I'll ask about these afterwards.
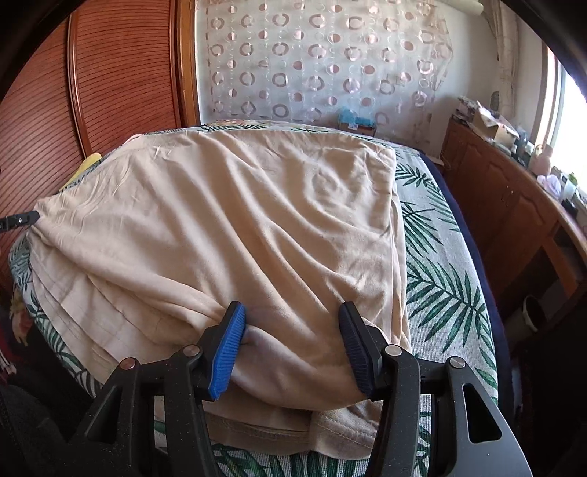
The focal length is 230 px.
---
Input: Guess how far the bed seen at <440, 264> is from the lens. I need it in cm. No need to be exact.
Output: Depth: 17 cm.
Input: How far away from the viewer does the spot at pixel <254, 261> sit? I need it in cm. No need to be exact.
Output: The depth is 15 cm.
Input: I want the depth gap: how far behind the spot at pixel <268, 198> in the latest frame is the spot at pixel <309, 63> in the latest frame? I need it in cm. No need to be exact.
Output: Looks like 122 cm.
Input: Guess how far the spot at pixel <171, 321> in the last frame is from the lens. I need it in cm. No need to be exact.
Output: The spot at pixel <171, 321> in the last frame sits about 12 cm away.
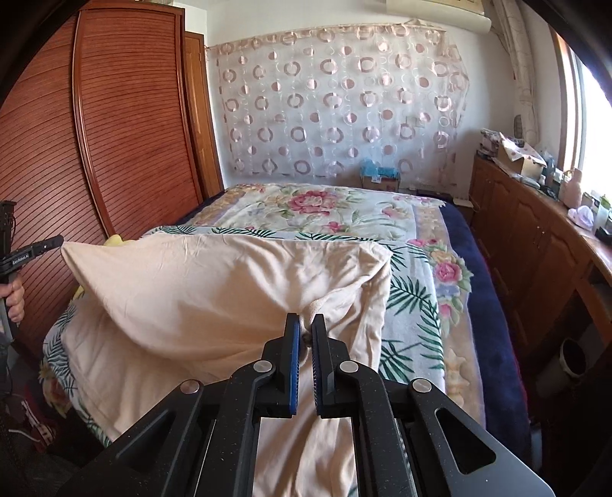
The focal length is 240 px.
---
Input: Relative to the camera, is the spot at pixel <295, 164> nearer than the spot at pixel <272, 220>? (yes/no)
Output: No.
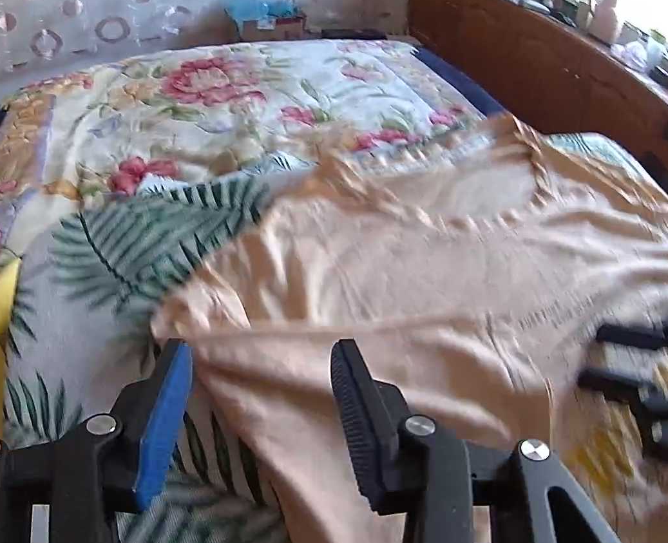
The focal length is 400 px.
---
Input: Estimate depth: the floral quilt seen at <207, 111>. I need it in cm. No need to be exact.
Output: Close to 80 cm.
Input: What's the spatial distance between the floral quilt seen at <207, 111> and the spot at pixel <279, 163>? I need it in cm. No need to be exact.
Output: 33 cm
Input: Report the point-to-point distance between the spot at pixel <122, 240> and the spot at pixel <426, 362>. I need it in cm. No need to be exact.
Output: ~19 cm
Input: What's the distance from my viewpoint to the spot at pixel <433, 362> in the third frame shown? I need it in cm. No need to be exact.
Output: Its depth is about 19 cm.
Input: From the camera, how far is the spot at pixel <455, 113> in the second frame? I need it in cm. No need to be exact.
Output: Somewhere near 132 cm.
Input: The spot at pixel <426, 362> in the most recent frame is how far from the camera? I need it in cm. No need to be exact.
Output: Roughly 19 cm.
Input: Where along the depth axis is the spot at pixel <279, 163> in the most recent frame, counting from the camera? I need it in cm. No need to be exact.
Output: 61 cm from the camera.
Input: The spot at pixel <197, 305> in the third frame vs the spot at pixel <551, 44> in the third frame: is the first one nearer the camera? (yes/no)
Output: Yes.
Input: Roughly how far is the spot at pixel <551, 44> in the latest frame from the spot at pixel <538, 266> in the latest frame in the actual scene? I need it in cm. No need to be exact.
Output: About 143 cm, straight-line.
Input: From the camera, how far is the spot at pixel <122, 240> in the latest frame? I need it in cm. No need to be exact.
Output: The depth is 22 cm.
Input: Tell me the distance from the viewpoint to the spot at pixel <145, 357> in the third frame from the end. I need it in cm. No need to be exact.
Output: It's roughly 10 cm from the lens.
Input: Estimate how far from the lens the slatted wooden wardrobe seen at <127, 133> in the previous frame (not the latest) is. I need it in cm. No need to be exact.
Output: Depth: 73 cm.
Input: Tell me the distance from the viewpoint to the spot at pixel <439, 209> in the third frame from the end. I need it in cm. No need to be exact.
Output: I'd estimate 23 cm.
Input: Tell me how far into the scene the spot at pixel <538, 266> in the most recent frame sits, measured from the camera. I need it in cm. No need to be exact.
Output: The camera is 25 cm from the spot at pixel <538, 266> in the most recent frame.
